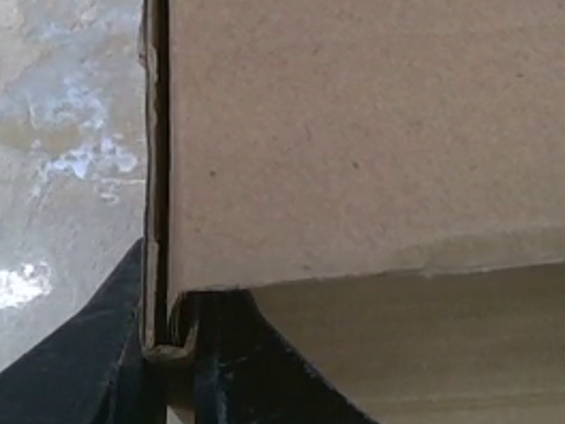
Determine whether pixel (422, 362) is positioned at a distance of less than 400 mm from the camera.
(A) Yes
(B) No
A
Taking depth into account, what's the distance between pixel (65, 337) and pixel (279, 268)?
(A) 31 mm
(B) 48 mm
A
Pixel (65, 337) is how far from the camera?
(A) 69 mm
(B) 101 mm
B
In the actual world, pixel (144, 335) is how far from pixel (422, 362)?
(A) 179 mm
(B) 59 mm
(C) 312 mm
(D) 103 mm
D
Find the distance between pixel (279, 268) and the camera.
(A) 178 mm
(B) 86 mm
B
